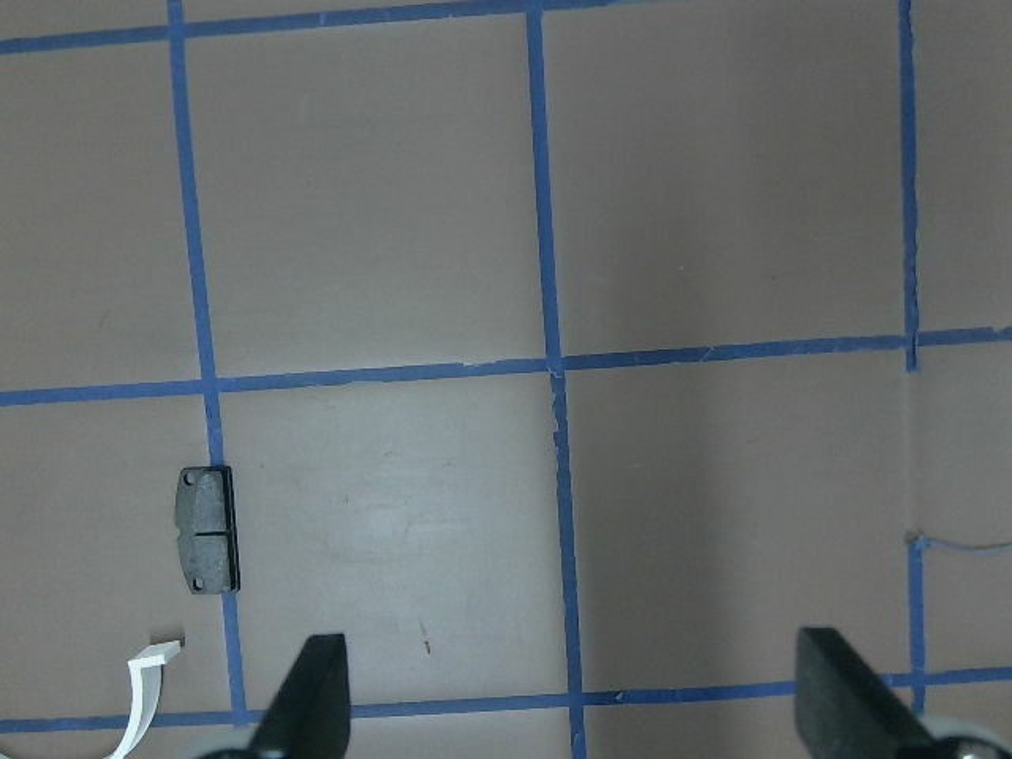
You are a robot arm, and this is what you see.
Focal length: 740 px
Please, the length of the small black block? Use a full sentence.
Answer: The span of the small black block along its longest direction is 3.7 inches.
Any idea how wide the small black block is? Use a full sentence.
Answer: The span of the small black block from edge to edge is 1.6 inches.
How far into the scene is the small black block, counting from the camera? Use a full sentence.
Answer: The small black block has a depth from the camera of 20.7 inches.
